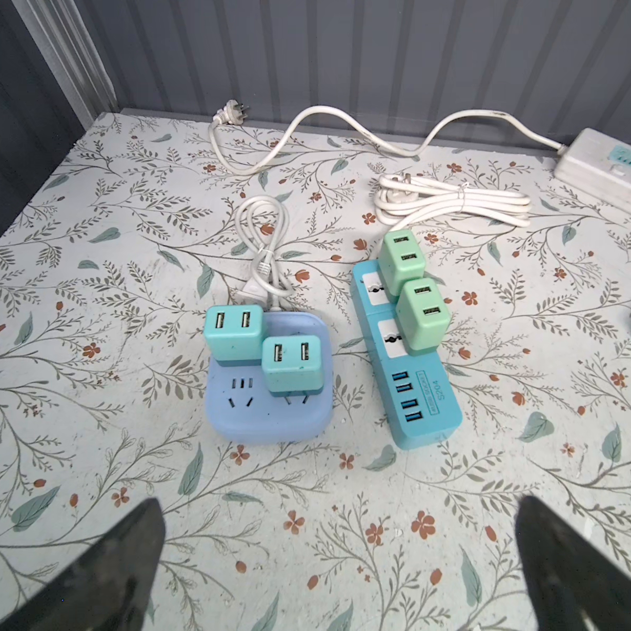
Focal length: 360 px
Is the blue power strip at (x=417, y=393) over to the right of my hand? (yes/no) yes
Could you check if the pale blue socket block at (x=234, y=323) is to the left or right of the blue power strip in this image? left
